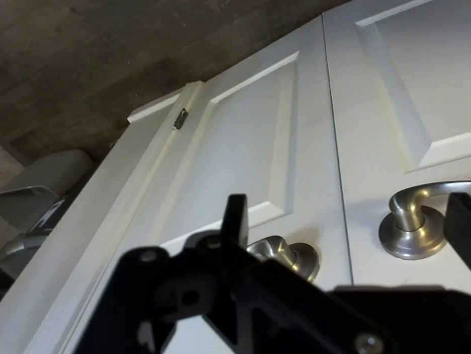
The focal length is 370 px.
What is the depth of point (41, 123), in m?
1.439
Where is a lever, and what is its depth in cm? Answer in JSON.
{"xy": [296, 255], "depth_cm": 40.2}
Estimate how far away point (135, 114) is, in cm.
132.9
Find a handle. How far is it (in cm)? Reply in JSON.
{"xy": [406, 202], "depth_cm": 34.4}
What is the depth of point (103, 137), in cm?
146.1
